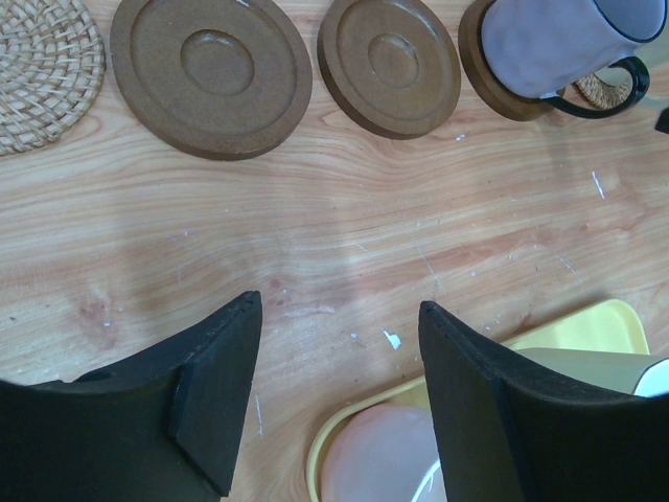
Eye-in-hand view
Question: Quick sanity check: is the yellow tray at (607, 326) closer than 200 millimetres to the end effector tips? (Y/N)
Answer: N

